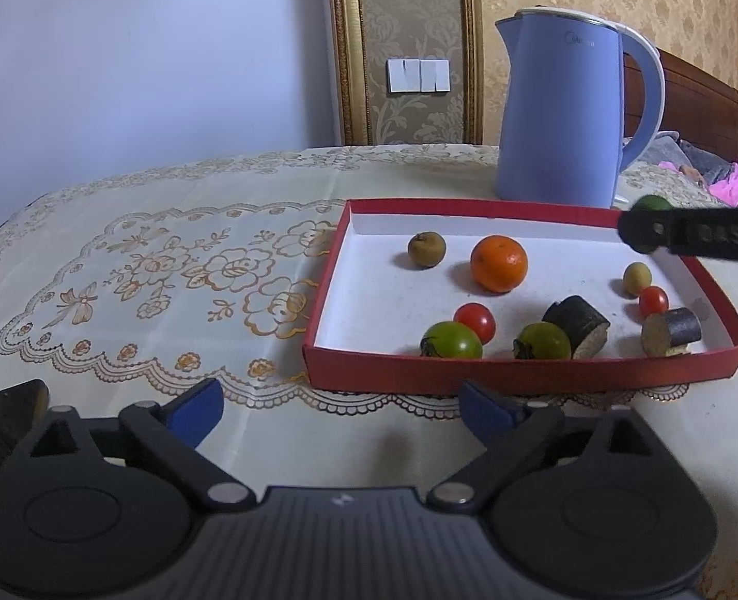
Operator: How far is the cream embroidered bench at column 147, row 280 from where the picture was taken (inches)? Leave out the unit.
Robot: 12.1
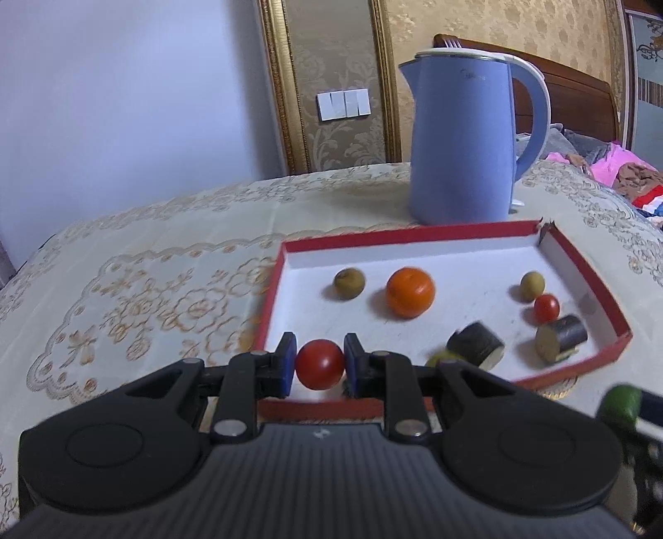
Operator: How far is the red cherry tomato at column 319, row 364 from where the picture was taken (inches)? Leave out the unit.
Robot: 4.7
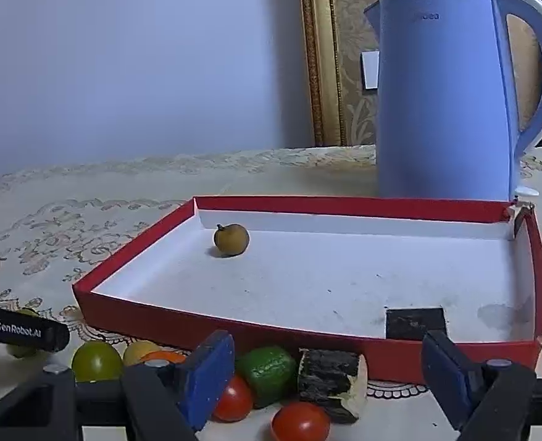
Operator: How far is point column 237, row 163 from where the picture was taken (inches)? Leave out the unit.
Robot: 28.4
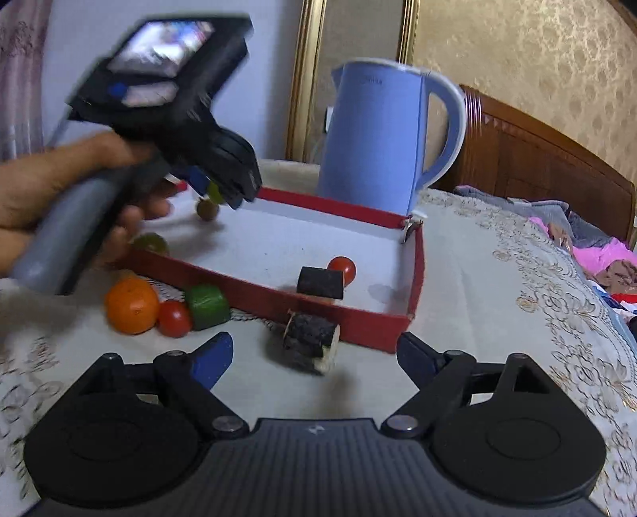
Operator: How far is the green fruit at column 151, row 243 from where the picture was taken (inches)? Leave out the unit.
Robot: 9.6
